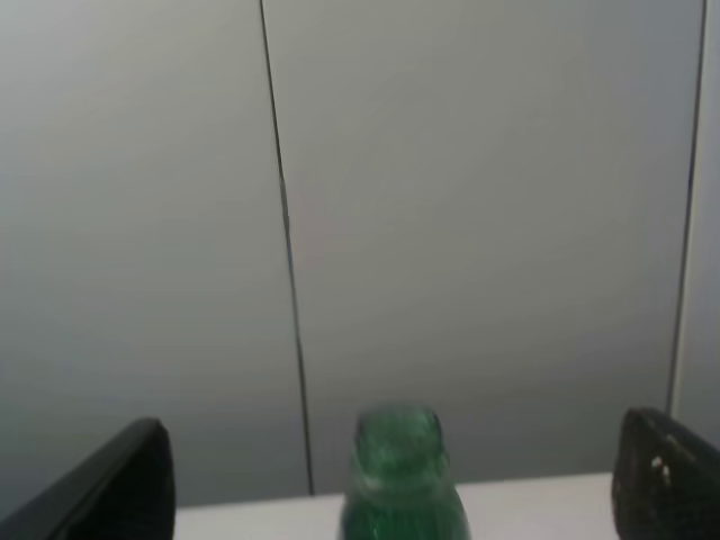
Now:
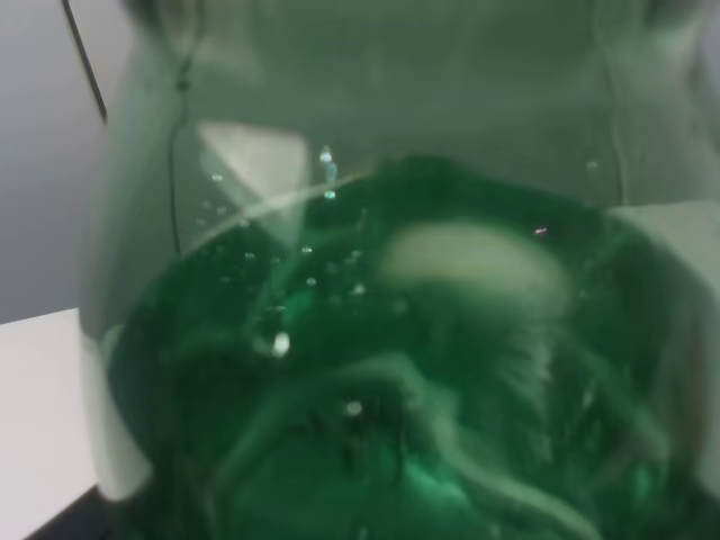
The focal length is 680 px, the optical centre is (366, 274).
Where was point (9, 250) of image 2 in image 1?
[228, 464]
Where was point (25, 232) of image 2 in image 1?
[240, 454]
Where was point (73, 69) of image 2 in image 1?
[293, 367]
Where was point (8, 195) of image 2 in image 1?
[238, 431]
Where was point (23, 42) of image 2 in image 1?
[271, 351]
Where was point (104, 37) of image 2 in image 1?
[313, 353]
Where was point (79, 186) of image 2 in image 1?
[278, 430]
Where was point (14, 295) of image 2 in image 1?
[222, 492]
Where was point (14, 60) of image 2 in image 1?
[263, 360]
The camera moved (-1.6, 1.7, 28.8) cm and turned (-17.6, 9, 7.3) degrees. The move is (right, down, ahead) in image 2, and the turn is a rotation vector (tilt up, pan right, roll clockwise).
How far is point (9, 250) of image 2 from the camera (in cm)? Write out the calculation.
Same point in image 1: (228, 464)
Lens distortion: small
Without the rotation = (228, 464) rotated by (17.6, -9, -7.3) degrees = (132, 277)
Shift in x = 132 - 9 = 123 px
Pixels from centre = 132 - 366 = -234 px
Depth = (focal length * move right - pixels from centre * move ahead) / shift = (680 * (-1.6) - (-234) * 28.8) / 123 = (-1088 - (-6739.2)) / 123 = 5651.2 / 123 = 45.9 cm
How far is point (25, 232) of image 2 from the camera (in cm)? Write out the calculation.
Same point in image 1: (240, 454)
Lens distortion: small
Without the rotation = (240, 454) rotated by (17.6, -9, -7.3) degrees = (143, 265)
Shift in x = 143 - 25 = 118 px
Pixels from centre = 143 - 366 = -223 px
Depth = (focal length * move right - pixels from centre * move ahead) / shift = (680 * (-1.6) - (-223) * 28.8) / 118 = (-1088 - (-6422.4)) / 118 = 5334.4 / 118 = 45.2 cm
